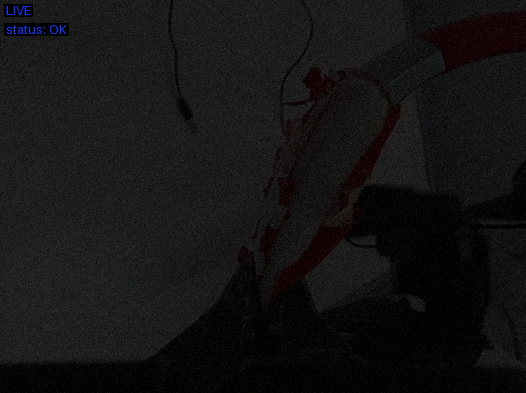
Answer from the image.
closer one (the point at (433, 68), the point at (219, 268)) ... The point at (433, 68)
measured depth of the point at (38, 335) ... 37.7 centimetres
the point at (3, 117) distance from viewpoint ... 36.6 centimetres
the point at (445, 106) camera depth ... 79.1 centimetres
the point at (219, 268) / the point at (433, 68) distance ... 40.5 centimetres
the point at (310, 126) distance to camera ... 11.0 centimetres
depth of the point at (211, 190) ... 48.8 centimetres
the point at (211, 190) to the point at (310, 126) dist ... 38.3 centimetres
